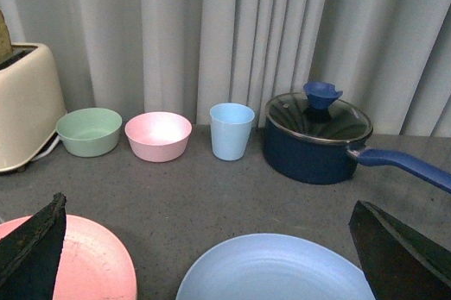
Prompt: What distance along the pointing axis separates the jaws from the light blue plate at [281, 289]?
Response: 16.7 centimeters

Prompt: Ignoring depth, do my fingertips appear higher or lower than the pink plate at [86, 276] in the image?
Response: Higher

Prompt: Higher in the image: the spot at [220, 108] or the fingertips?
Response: The spot at [220, 108]

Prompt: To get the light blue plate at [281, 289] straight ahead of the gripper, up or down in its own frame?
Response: Down

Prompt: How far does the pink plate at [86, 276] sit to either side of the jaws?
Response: Left 11.1 centimeters

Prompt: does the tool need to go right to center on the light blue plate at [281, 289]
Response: Yes

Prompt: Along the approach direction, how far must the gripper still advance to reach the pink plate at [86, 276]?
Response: 17.9 centimeters

